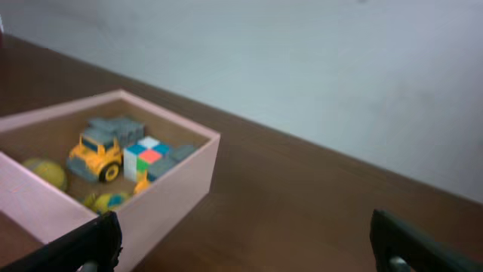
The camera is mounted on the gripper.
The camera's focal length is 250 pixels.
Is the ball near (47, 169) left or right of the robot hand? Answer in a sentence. To line up with the ball near (47, 169), the gripper must shift left.
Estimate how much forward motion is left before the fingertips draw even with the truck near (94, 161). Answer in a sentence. The forward offset of the truck near (94, 161) from the gripper's fingertips along the tool axis is 208 mm.
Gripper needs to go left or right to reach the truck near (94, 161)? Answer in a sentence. To center on the truck near (94, 161), the arm must translate left.
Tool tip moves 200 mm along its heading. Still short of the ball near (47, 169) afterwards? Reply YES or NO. NO
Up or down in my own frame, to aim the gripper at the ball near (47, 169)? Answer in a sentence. For pointing at the ball near (47, 169), the required vertical shift in the gripper's frame is down.
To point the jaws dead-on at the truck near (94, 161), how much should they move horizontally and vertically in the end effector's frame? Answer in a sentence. The alignment correction needed for the truck near (94, 161) in the gripper frame is 195 mm to the left and 96 mm down.
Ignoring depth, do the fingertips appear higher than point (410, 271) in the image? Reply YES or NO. YES.
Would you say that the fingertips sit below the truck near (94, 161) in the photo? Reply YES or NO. YES.
